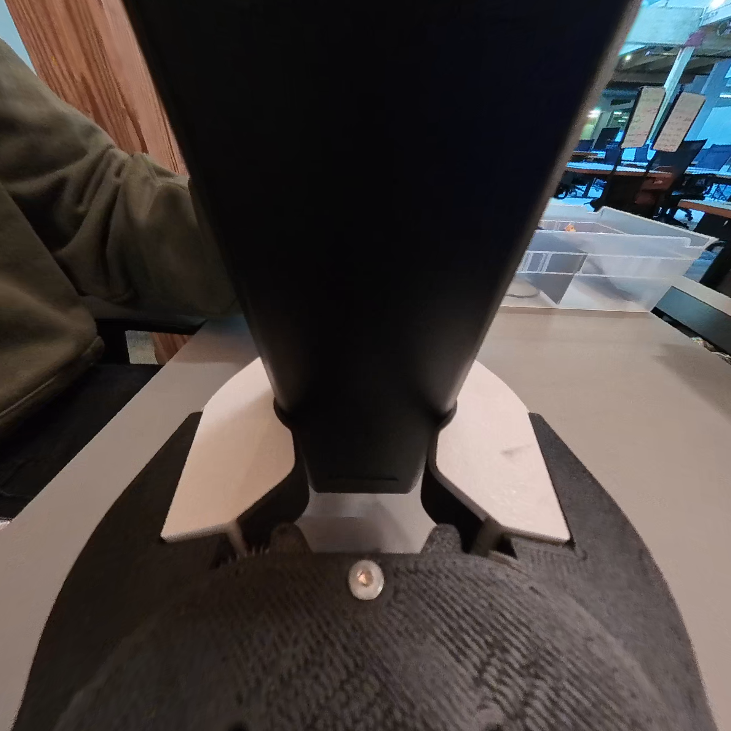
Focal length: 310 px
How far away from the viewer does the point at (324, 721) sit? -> 3.7cm.
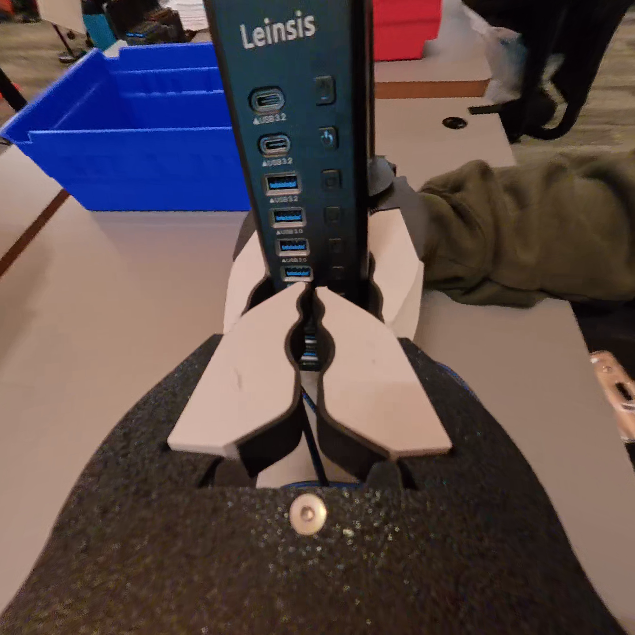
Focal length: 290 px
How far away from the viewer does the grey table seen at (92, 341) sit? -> 27.1cm.
